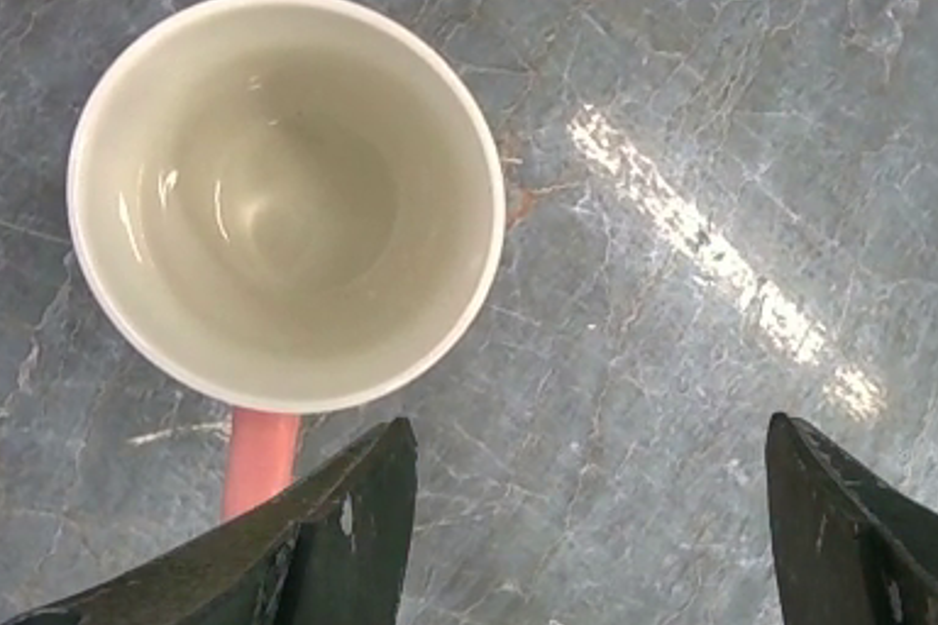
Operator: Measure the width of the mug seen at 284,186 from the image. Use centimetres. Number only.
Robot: 7.9
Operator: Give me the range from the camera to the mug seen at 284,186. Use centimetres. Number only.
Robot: 28.2
